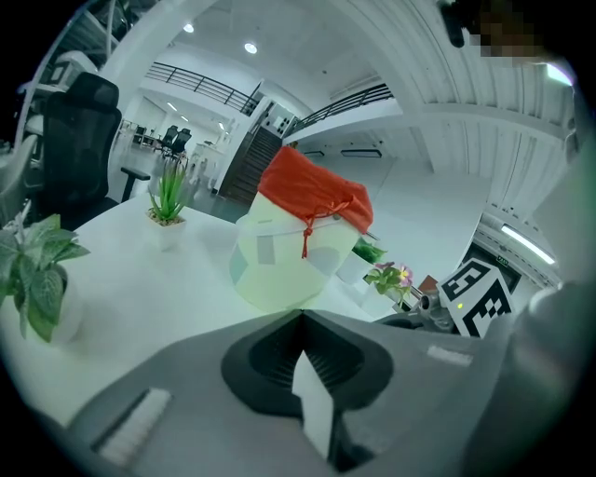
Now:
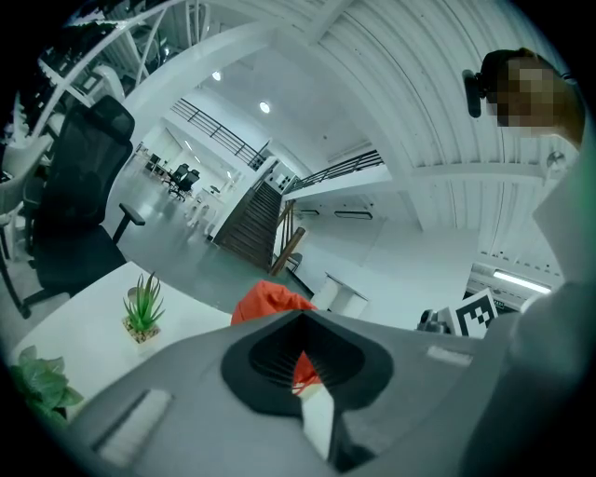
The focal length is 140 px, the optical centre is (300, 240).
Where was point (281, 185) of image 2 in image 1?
[280, 129]
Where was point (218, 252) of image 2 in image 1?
[225, 204]
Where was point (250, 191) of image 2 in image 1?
[247, 136]
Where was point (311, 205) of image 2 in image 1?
[315, 146]
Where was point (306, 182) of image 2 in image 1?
[307, 121]
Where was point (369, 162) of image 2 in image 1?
[377, 96]
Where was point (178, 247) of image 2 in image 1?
[185, 204]
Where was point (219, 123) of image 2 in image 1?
[201, 75]
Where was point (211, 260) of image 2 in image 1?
[220, 211]
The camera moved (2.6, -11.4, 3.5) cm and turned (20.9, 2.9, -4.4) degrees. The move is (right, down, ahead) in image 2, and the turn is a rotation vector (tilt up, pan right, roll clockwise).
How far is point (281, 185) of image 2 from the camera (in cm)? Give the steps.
Match in image 1: (280, 129)
Lens distortion: too large to triangulate
Depth: about 585.2 cm
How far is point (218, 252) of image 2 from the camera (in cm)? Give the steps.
Match in image 1: (225, 204)
Lens distortion: too large to triangulate
Depth: about 219.8 cm
